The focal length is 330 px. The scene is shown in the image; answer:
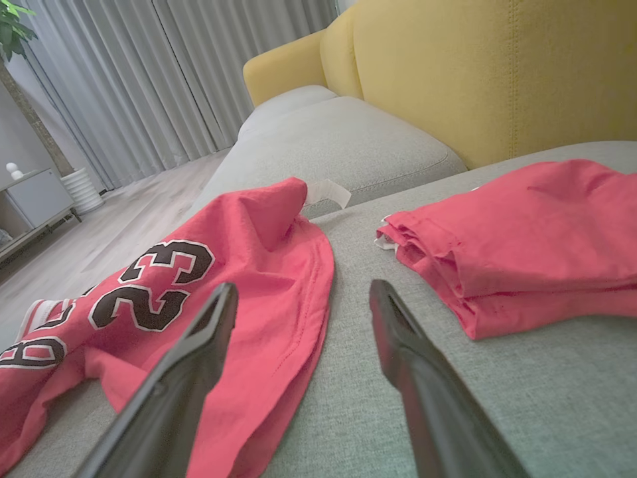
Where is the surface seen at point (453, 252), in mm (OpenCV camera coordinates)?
(71, 7, 178)

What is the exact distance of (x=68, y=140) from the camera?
10.589ft

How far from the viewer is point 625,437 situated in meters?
0.121

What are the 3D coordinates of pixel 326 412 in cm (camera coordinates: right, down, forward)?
(0.4, 8.8, 16.0)

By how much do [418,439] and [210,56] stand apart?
375.4 cm

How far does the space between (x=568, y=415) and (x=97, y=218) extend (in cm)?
315.5

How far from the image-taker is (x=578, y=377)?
0.478ft

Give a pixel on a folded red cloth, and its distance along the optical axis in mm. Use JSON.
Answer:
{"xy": [571, 225], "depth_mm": 187}

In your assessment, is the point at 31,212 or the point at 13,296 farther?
the point at 31,212

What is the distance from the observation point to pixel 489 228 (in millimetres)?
197

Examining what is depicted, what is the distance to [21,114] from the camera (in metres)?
2.731

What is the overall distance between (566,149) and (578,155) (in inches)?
1.76

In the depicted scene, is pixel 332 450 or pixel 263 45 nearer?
pixel 332 450

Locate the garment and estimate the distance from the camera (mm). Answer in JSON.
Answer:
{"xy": [272, 279], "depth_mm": 256}

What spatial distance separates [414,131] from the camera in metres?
0.678

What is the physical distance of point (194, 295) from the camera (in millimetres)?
278

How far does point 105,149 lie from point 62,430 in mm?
4026

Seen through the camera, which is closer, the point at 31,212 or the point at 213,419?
the point at 213,419

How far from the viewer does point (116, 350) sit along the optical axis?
0.788 ft
